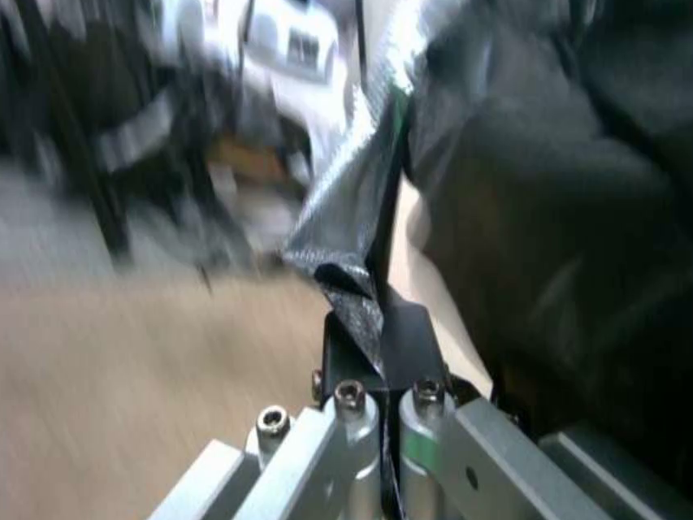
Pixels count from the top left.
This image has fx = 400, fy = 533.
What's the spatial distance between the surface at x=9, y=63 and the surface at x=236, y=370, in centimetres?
about 45.6cm
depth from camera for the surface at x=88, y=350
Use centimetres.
about 44.4cm
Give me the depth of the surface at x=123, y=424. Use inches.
about 15.8in
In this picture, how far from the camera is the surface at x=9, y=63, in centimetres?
about 53.5cm
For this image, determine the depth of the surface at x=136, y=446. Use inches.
about 15.4in
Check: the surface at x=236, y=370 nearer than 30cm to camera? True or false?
false
